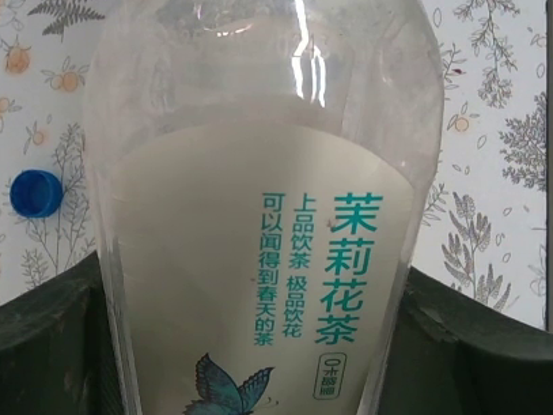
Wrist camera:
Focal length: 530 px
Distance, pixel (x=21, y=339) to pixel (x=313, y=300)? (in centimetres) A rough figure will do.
Around 4 cm

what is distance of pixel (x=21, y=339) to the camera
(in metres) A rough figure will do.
Around 0.07 m

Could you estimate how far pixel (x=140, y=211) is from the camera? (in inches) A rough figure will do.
Around 3 in

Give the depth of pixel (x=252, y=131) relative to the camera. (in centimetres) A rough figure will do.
Around 7 cm

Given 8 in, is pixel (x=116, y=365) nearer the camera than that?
Yes

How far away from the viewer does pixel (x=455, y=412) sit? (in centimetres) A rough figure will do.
Around 7 cm

